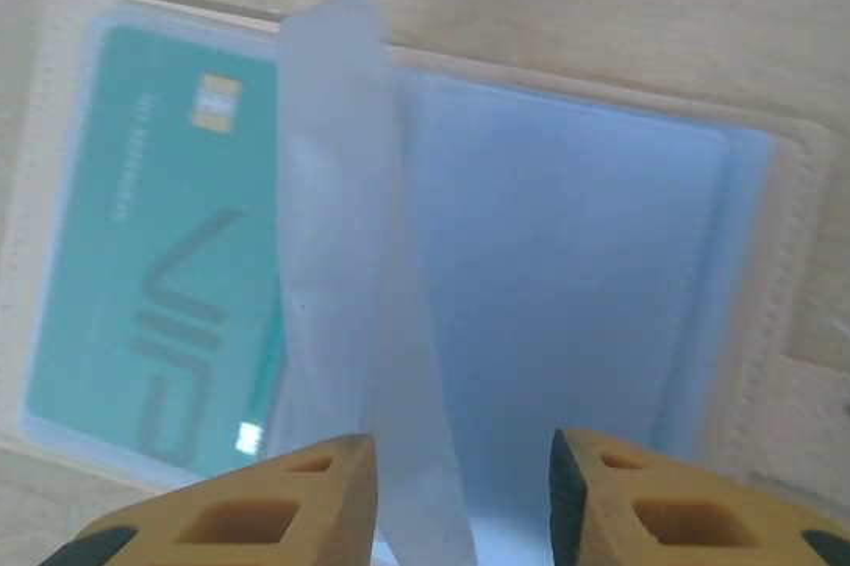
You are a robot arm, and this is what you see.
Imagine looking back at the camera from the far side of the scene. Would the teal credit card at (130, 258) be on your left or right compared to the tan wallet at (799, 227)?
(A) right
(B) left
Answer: A
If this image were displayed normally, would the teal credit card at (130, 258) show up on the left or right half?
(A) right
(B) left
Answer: B
